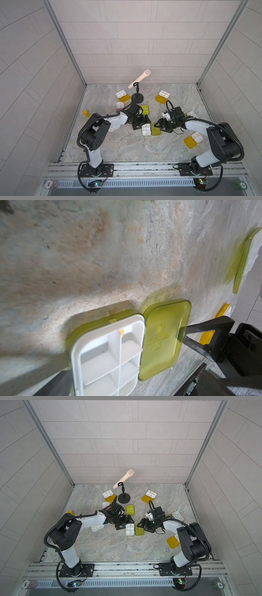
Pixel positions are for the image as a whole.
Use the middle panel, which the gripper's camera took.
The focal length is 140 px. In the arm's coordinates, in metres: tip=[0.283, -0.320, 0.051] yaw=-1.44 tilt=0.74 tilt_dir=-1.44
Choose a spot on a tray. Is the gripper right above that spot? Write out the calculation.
Tray: pixel (105, 359)
Where the gripper would land: (116, 355)
Error right in the picture: about -0.007 m
Error up in the picture: about -0.004 m
Picture right, in the arm's axes = (cos(yaw), sin(yaw)) = (cos(-1.44), sin(-1.44)) = (0.130, -0.991)
Picture up, in the arm's axes = (-sin(yaw), cos(yaw)) = (0.991, 0.130)
Move = error right * picture right + error up * picture up = -0.007 * (0.130, -0.991) + (-0.004) * (0.991, 0.130) = (-0.005, 0.006) m
Goal = tip + move = (0.283, -0.320) + (-0.005, 0.006) = (0.278, -0.314) m
Length of the move = sqrt((-0.005)^2 + 0.006^2) = 0.008 m
Lined up (within 0.02 m)? 0.008 < 0.02, so yes
